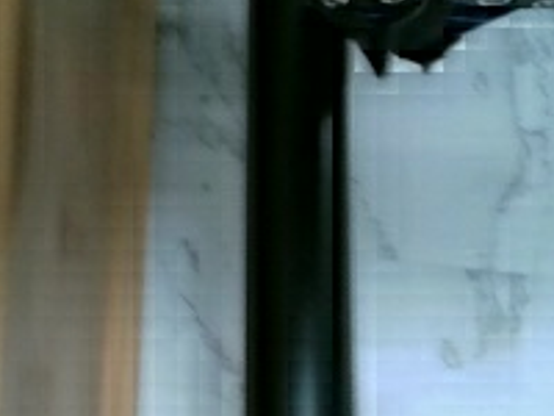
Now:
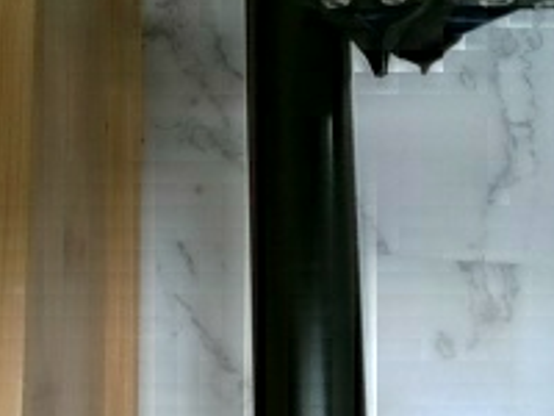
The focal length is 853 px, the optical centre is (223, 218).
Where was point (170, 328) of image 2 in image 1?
[172, 327]
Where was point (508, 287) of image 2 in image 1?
[517, 297]
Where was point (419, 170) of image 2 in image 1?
[429, 176]
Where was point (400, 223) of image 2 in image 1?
[408, 229]
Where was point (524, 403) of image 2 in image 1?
out of view
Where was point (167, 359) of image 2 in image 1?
[168, 358]
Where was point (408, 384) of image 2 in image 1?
[411, 392]
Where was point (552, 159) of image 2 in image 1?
out of view
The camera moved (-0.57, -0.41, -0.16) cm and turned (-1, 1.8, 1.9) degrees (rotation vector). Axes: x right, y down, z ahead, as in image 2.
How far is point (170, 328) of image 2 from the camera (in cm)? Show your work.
In image 1: (172, 327)
Lens distortion: small
Corrected for the turn = (172, 327) rotated by (1, -1.8, -1.9) degrees = (149, 314)
Parallax in x = 149 - 170 = -21 px
Pixels from centre = 149 - 223 = -74 px
Depth = (focal length · move right - pixels from centre · move ahead) / parallax = (853 · (-0.57) - (-74) · (-0.16)) / (-21) = (-486.21 - 11.84) / (-21) = -498.05 / (-21) = 23.7 cm
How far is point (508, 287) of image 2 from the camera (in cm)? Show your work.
In image 1: (517, 297)
Lens distortion: small
Corrected for the turn = (517, 297) rotated by (1, -1.8, -1.9) degrees = (489, 272)
Parallax in x = 489 - 508 = -19 px
Pixels from centre = 489 - 223 = 266 px
Depth = (focal length · move right - pixels from centre · move ahead) / parallax = (853 · (-0.57) - 266 · (-0.16)) / (-19) = (-486.21 - (-42.56)) / (-19) = -443.65 / (-19) = 23.3 cm
